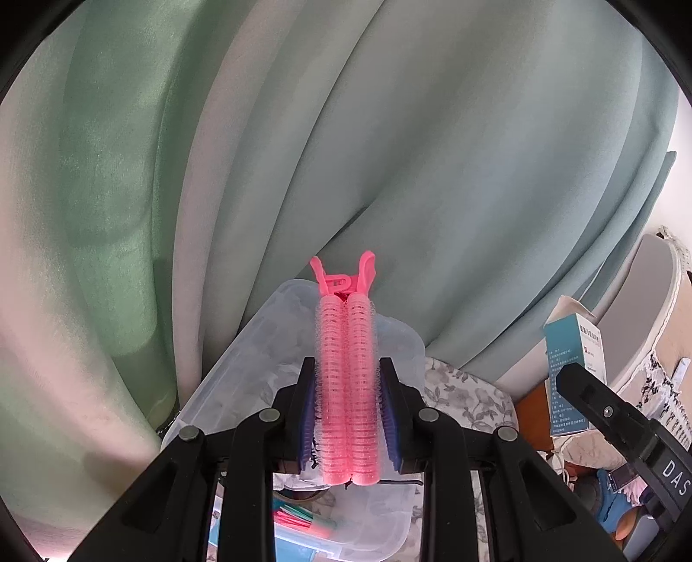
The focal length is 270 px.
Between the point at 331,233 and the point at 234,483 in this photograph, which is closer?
the point at 234,483

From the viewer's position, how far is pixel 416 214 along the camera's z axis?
0.358 m

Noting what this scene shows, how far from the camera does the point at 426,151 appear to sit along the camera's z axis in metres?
0.296

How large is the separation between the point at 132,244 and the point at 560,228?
1.883 feet

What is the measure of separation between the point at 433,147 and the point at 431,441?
0.337 m

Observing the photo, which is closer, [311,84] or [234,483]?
[234,483]

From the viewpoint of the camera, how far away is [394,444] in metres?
0.070

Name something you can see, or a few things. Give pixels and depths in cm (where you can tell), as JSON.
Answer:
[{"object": "floral cloth", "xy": [467, 394], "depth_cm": 53.3}, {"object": "pink roller", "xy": [347, 389], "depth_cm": 9.6}, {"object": "bin", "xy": [242, 385]}]

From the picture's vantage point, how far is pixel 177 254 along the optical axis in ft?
0.716

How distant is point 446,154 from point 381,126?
9.4cm

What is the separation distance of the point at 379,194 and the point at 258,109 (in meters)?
0.204

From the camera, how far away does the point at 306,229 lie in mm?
403

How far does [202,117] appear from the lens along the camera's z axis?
15.0 cm

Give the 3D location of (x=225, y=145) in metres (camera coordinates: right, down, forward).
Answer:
(-0.107, -0.133, 0.189)

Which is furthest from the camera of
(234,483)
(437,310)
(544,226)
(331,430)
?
(437,310)

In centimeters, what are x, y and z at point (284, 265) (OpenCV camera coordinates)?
(-10.7, -5.5, 44.0)

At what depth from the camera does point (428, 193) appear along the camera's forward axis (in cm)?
33.4

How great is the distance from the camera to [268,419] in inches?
2.92
